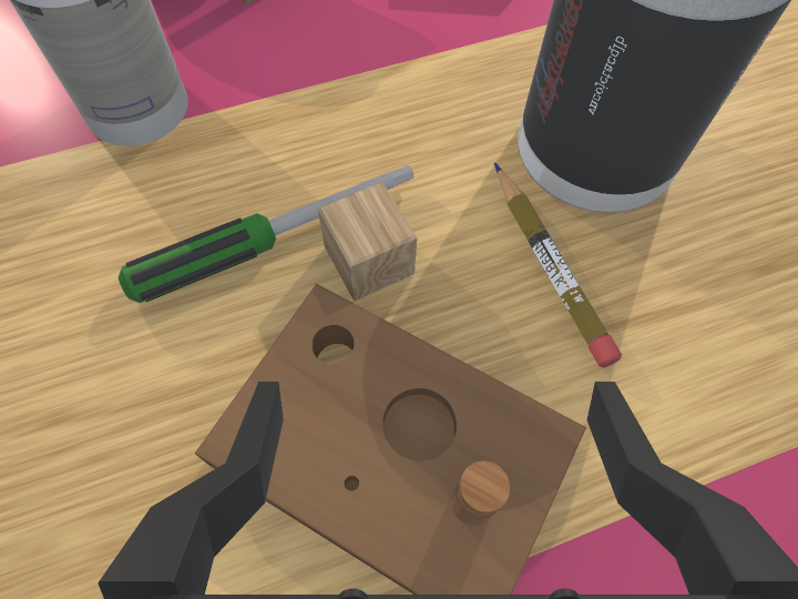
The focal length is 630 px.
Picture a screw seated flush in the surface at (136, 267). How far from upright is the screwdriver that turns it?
8°
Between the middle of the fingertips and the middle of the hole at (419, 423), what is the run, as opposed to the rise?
1.1cm
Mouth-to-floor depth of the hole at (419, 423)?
0.7cm
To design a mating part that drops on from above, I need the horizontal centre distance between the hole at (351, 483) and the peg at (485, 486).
4.1cm
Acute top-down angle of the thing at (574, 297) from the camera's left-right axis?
68°
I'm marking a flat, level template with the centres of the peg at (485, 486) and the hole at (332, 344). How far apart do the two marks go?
7.4cm
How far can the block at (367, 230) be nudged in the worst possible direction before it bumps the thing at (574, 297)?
5.0cm
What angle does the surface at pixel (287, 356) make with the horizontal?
0°
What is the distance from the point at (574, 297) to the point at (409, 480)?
10.0cm
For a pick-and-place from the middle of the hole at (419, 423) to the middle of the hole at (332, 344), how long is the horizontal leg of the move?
4.3cm
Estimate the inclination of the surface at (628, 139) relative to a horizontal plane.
90°
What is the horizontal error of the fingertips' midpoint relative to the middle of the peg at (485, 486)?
2.2cm
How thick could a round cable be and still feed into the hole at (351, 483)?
0.5cm
